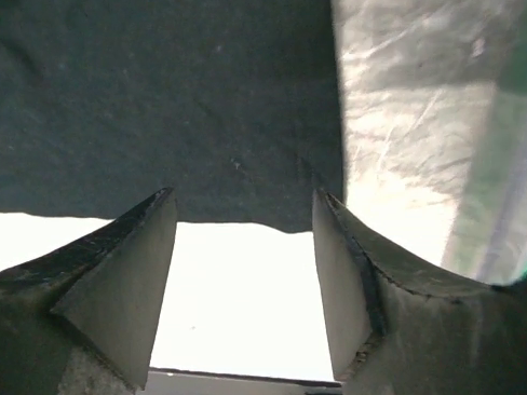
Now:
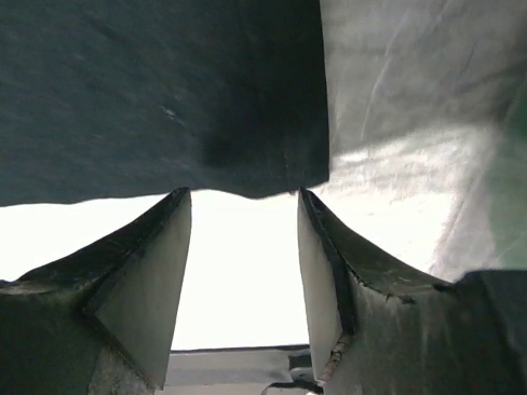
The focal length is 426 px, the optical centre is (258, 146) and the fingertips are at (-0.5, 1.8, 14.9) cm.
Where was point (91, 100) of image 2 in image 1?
[187, 151]
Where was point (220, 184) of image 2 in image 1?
[263, 219]
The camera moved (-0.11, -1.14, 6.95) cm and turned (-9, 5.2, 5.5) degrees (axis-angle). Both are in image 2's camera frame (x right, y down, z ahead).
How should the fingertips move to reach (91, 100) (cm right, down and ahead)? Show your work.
Match in image 1: (187, 151)
Lens distortion: small
With the camera's turn undone = (187, 151) rotated by (9, -5.2, -5.5) degrees = (143, 92)
Parallax in x = 143 - 91 = 52 px
Pixels from centre = 143 - 258 = -115 px
Depth = (focal length × move right - pixels from centre × move ahead) / parallax = (426 × (-0.11) - (-115) × 6.95) / 52 = (-46.86 - (-799.25)) / 52 = 752.39 / 52 = 14.5 cm
Right of the camera = (x - centre x) × depth / focal length = (91 - 258) × 14.5 / 426 = -5.7 cm
Down from the camera = (y - centre y) × depth / focal length = (100 - 146) × 14.5 / 426 = -1.6 cm
From the fingertips = (right, down, depth) - fingertips = (-5.7, -1.6, 14.5) - (-0.5, 1.8, 14.9) = (-5.2, -3.4, -0.4) cm
Would the fingertips close on that exact spot? no
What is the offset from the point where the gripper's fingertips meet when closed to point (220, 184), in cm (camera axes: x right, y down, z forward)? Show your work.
Match in image 1: (263, 219)
Lens distortion: small
With the camera's turn undone = (263, 219) rotated by (9, -5.2, -5.5) degrees = (228, 153)
Parallax in y = 153 - 184 = -31 px
Pixels from centre = 153 - 146 = 7 px
Depth = (focal length × move down - pixels from centre × move ahead) / parallax = (426 × (-1.14) - 7 × 6.95) / (-31) = (-485.64 - 48.65) / (-31) = -534.29 / (-31) = 17.2 cm
Right of the camera = (x - centre x) × depth / focal length = (220 - 258) × 17.2 / 426 = -1.5 cm
Down from the camera = (y - centre y) × depth / focal length = (184 - 146) × 17.2 / 426 = 1.5 cm
From the fingertips = (right, down, depth) - fingertips = (-1.5, 1.5, 17.2) - (-0.5, 1.8, 14.9) = (-1.0, -0.3, 2.3) cm
Would the fingertips close on that exact spot? no
